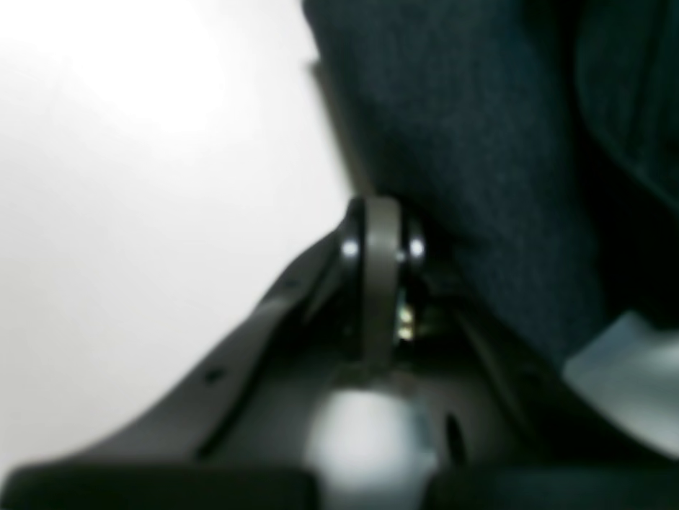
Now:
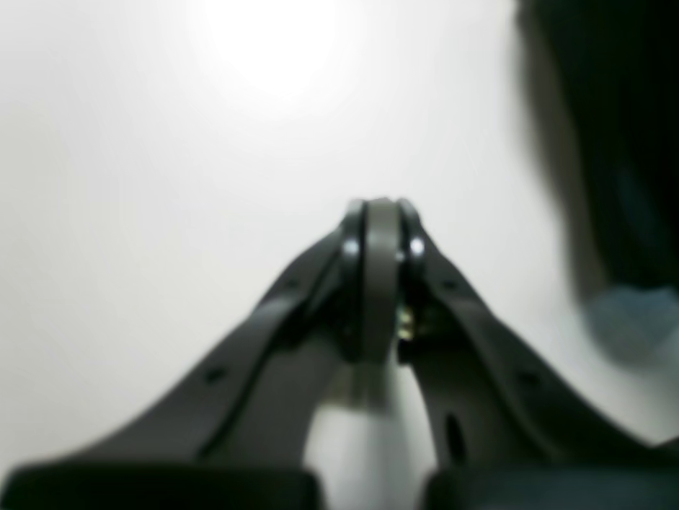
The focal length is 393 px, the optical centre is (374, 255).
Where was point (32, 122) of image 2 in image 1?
out of view
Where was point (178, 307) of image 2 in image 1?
out of view
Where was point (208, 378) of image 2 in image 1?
on the gripper
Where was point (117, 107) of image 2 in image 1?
out of view
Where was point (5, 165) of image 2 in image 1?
out of view
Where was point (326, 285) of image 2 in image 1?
on the gripper
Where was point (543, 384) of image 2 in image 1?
on the gripper
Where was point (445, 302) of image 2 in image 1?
on the gripper
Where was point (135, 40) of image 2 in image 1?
out of view
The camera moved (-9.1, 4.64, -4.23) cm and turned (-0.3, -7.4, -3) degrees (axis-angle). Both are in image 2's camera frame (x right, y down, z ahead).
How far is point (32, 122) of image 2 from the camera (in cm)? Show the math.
Same point in image 1: out of view, so can't triangulate
Estimated depth ≈ 10.7 cm
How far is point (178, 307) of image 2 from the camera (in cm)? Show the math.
Same point in image 1: out of view, so can't triangulate
Estimated depth ≈ 12.0 cm
